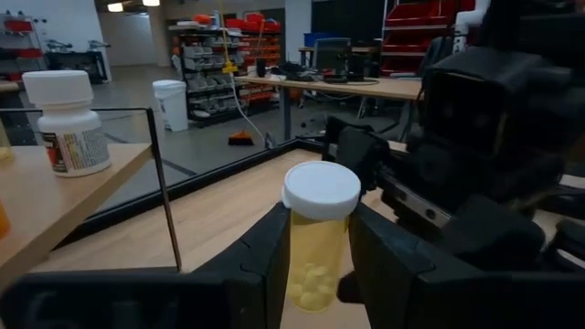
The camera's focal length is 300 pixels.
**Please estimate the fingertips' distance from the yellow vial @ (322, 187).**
0.6 inches

